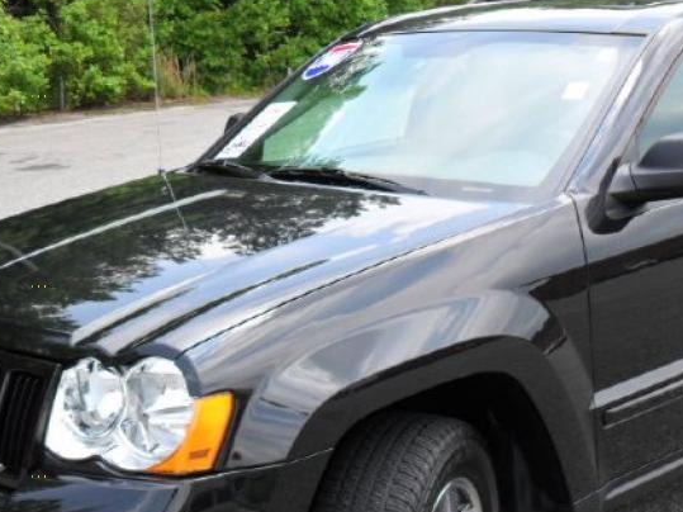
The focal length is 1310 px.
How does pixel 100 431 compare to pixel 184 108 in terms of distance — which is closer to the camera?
pixel 100 431

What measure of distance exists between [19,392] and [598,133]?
5.60 ft

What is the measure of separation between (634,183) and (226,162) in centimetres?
145

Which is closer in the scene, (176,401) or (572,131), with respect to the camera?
(176,401)

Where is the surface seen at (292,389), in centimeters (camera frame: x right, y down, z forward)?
(-10, 28, 277)

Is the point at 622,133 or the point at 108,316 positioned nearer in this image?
the point at 108,316

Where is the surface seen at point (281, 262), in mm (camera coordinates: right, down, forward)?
(-139, 17, 3099)

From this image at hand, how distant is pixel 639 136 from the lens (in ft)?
12.1

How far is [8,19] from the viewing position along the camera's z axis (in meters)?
25.3

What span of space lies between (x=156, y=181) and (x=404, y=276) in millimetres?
1435

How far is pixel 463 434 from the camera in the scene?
309 cm

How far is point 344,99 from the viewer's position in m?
4.37

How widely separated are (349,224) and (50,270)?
74 cm

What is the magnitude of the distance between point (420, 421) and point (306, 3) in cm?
3134

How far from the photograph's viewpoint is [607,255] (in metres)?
3.46

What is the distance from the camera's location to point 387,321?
9.69 ft

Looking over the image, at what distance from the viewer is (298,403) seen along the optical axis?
2.76 meters

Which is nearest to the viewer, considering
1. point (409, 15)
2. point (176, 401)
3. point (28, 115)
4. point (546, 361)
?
point (176, 401)

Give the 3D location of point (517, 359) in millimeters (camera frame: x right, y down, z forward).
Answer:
(428, 251, 3165)

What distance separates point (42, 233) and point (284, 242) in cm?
76

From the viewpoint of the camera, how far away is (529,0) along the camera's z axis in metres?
4.66

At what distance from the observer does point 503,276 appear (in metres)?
3.21

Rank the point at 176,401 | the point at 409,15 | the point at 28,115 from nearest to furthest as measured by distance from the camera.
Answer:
the point at 176,401 → the point at 409,15 → the point at 28,115
